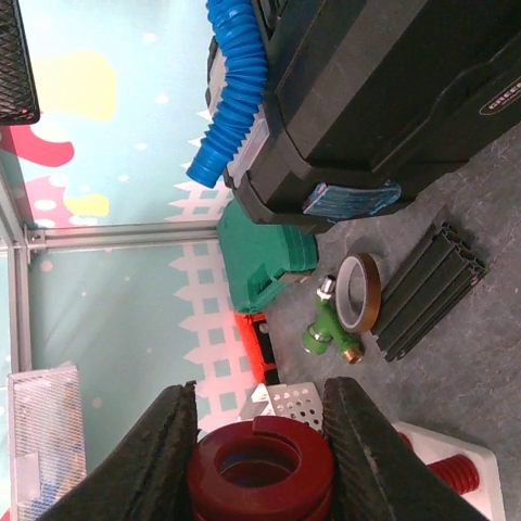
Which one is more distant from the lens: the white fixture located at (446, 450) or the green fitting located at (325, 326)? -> green fitting
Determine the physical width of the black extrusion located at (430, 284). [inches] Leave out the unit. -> 2.4
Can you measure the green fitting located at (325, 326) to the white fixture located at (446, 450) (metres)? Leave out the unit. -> 0.202
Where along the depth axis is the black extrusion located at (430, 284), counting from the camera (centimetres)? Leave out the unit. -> 38.6
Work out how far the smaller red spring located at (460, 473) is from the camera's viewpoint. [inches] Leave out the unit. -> 14.0
